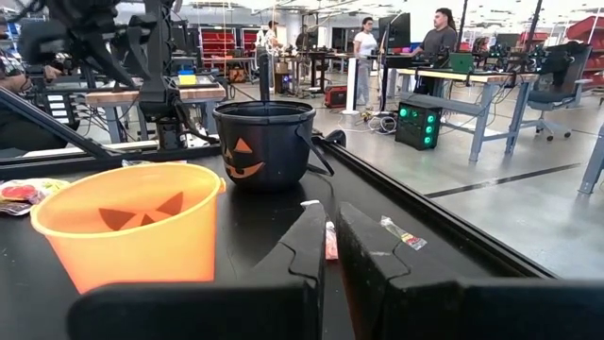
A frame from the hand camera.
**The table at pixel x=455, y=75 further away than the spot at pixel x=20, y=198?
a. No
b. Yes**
b

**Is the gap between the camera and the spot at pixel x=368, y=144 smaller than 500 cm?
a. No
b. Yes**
b

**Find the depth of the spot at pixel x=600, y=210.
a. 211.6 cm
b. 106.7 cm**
a

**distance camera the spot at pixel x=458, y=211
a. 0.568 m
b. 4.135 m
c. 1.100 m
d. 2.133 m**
d

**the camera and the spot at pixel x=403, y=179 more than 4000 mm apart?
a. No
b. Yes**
a

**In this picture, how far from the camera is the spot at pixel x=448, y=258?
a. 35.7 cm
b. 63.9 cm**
a

